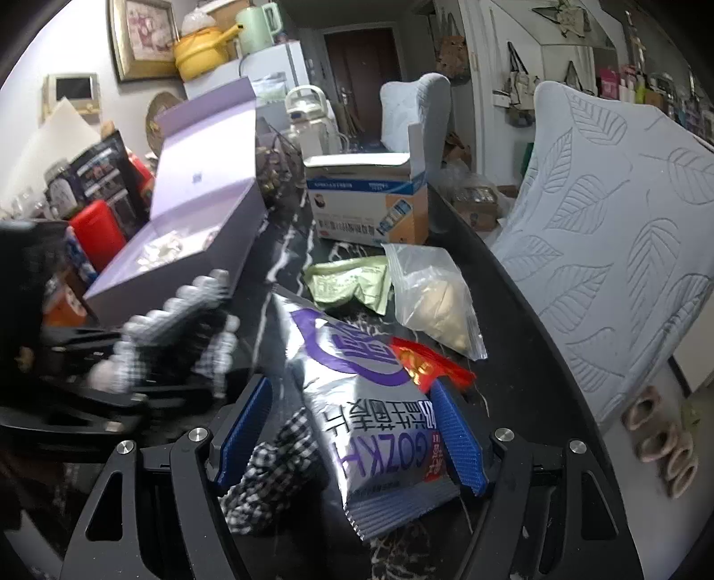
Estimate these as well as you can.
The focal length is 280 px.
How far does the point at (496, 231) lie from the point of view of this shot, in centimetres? Approximately 144.8 cm
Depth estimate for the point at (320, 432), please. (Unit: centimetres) Approximately 8.0 cm
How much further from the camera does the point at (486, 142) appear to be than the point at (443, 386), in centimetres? Approximately 141.6 cm
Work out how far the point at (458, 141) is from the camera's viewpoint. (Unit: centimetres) Approximately 193.6 cm
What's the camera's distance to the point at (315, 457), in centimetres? Approximately 11.1 cm
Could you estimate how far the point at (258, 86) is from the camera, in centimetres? Approximately 54.8 cm
